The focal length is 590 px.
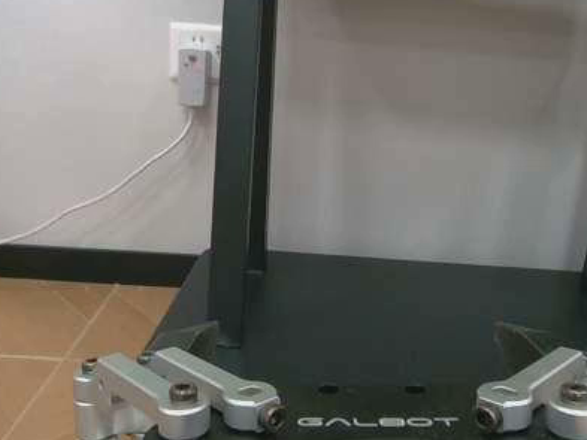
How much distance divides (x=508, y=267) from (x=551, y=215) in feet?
0.386

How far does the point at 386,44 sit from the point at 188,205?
407mm

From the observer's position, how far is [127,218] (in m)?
0.982

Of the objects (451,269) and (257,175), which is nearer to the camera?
(257,175)

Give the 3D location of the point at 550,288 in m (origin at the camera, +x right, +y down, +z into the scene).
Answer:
(0.393, 0.105, 0.872)

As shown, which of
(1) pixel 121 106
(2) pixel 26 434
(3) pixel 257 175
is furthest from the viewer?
(1) pixel 121 106

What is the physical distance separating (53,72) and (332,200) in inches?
18.81

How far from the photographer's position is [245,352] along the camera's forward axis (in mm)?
676

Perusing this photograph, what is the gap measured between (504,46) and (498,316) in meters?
0.411

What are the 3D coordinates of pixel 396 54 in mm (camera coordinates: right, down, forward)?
(158, -255, 880)

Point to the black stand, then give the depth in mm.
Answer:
(456,331), 740 mm

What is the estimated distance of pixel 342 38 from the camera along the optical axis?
87.5 cm

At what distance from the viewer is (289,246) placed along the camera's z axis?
98.7cm

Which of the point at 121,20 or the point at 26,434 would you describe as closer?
the point at 26,434

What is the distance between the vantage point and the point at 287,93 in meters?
0.906

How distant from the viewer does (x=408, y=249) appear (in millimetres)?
981

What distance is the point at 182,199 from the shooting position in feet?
3.174

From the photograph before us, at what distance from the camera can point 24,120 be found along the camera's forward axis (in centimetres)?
93.4
